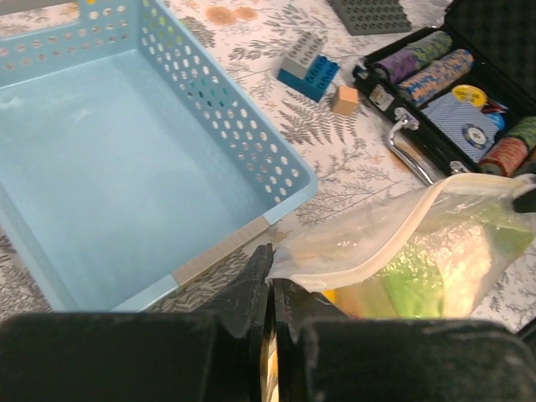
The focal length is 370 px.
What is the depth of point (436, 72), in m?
0.498
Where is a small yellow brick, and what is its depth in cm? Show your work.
Position in the image: (346, 94)
Edges: (341, 114), (350, 88)
Apparent size = √((350 − 341)² + (114 − 88)²) = 28 px
True size ≈ 3.4 cm
Depth = focal length × true size / apparent size = 370 × 3.4 / 28 = 44.9 cm
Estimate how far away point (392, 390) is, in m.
0.030
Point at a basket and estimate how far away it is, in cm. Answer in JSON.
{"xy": [134, 169], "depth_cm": 35.2}
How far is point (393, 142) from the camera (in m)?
0.463
